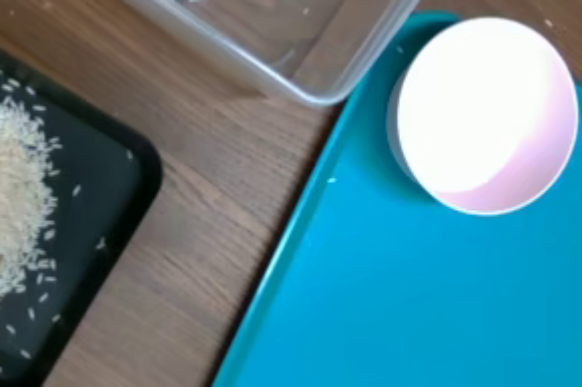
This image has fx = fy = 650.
Can you confirm whether the small white bowl at (484, 113) is wider than 0.3 metres? True or false?
False.
which way must the teal tray at (444, 323) travel sideways to end up centred in the photo?
Left.
To move the teal tray at (444, 323) onto the spot where the small white bowl at (484, 113) is, which way and how far in camera left/right, up/down and forward/back? Use meters.
Right: 0.019 metres; up: 0.144 metres; back: 0.024 metres.
